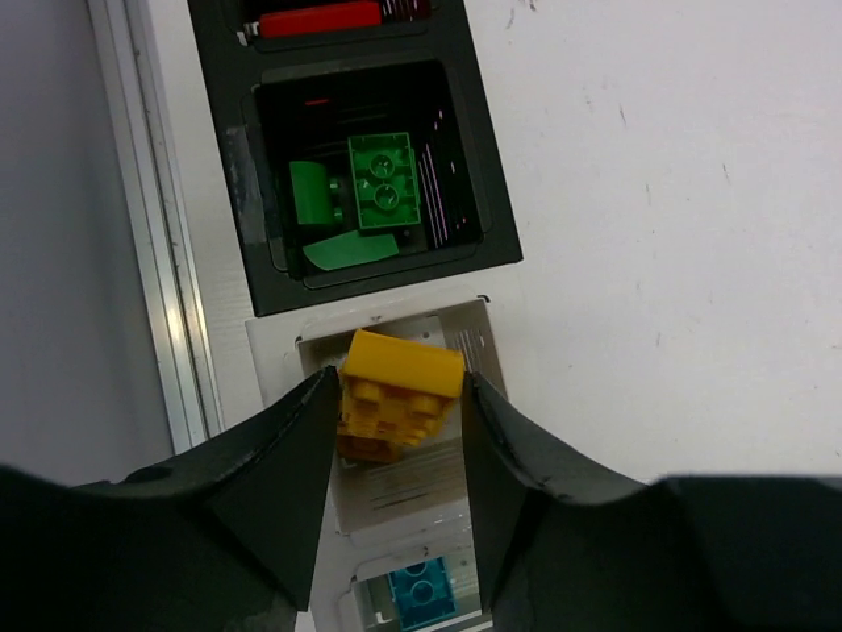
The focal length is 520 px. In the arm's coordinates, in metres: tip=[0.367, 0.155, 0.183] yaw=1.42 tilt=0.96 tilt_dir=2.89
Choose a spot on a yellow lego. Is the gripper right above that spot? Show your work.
Yellow lego: pixel (395, 381)
Spot straight below the gripper: (398, 380)
Error right in the picture ≈ -0.001 m
Error up in the picture ≈ 0.000 m
Picture right, in the arm's axes = (cos(yaw), sin(yaw)) = (cos(1.42), sin(1.42)) = (0.150, 0.989)
Picture up, in the arm's axes = (-sin(yaw), cos(yaw)) = (-0.989, 0.150)
Move = error right * picture right + error up * picture up = -0.001 * (0.150, 0.989) + 0.000 * (-0.989, 0.150) = (0.000, -0.001) m
Target = tip + move = (0.367, 0.155) + (0.000, -0.001) = (0.367, 0.154) m
Length of the move = sqrt(0.000^2 + (-0.001)^2) = 0.001 m
Lined up (within 0.02 m)? 0.001 < 0.02, so yes
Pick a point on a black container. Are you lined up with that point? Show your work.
Black container: pixel (480, 198)
Spot straight below the gripper: (398, 380)
Error right in the picture ≈ 0.036 m
Error up in the picture ≈ 0.069 m
Picture right, in the arm's axes = (cos(yaw), sin(yaw)) = (cos(1.42), sin(1.42)) = (0.150, 0.989)
Picture up, in the arm's axes = (-sin(yaw), cos(yaw)) = (-0.989, 0.150)
Move = error right * picture right + error up * picture up = 0.036 * (0.150, 0.989) + 0.069 * (-0.989, 0.150) = (-0.063, 0.046) m
Target = tip + move = (0.367, 0.155) + (-0.063, 0.046) = (0.304, 0.201) m
Length of the move = sqrt((-0.063)^2 + 0.046^2) = 0.078 m
Lined up (within 0.02 m)? 0.078 >= 0.02, so no
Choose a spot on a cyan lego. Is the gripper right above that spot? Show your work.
Cyan lego: pixel (421, 591)
Spot straight below the gripper: (398, 380)
Error right in the picture ≈ 0.026 m
Error up in the picture ≈ -0.124 m
Picture right, in the arm's axes = (cos(yaw), sin(yaw)) = (cos(1.42), sin(1.42)) = (0.150, 0.989)
Picture up, in the arm's axes = (-sin(yaw), cos(yaw)) = (-0.989, 0.150)
Move = error right * picture right + error up * picture up = 0.026 * (0.150, 0.989) + (-0.124) * (-0.989, 0.150) = (0.127, 0.007) m
Target = tip + move = (0.367, 0.155) + (0.127, 0.007) = (0.494, 0.162) m
Length of the move = sqrt(0.127^2 + 0.007^2) = 0.127 m
Lined up (within 0.02 m)? 0.127 >= 0.02, so no
